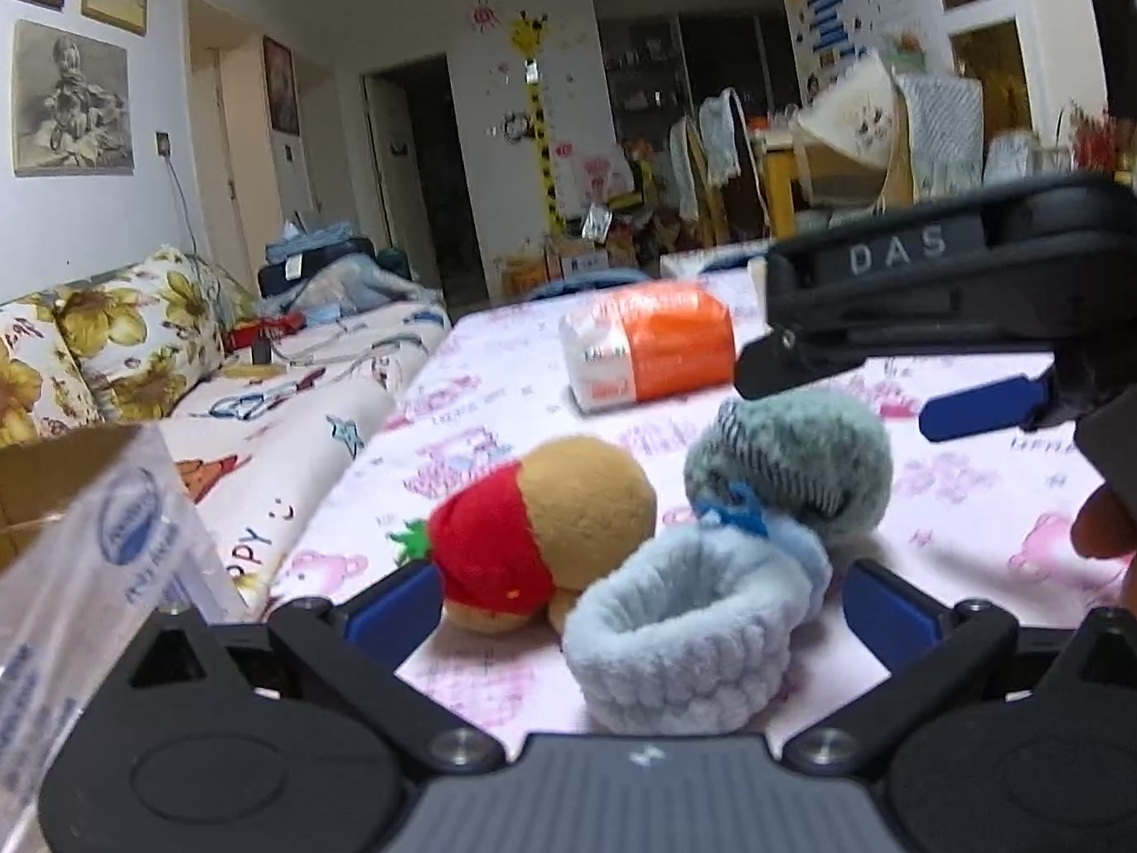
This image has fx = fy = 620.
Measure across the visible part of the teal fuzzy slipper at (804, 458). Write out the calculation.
Real size ≈ 5.9 cm
Endpoints: (705, 429), (891, 484)
Apparent size = sqrt((891 - 705)^2 + (484 - 429)^2) = 194 px
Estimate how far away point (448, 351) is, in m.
0.617
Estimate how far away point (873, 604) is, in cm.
11.6
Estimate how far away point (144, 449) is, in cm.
14.3
